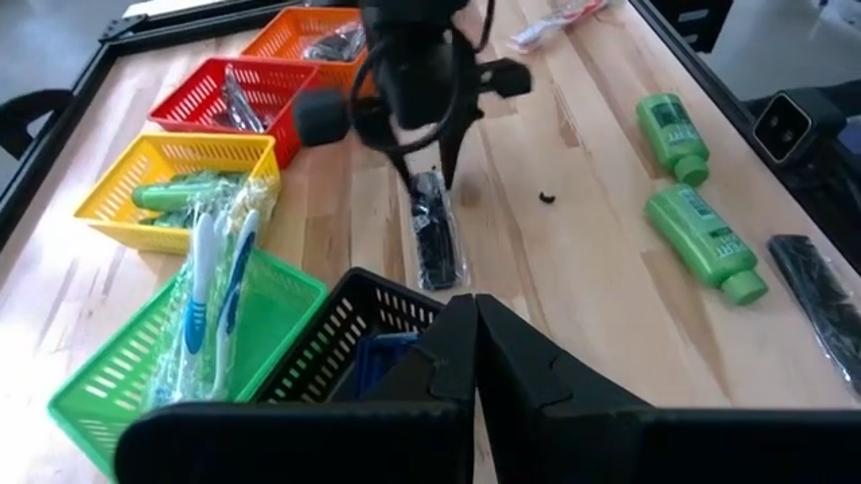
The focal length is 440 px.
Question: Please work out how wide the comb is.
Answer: 3.5 centimetres.

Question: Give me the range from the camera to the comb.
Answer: 36.0 centimetres.

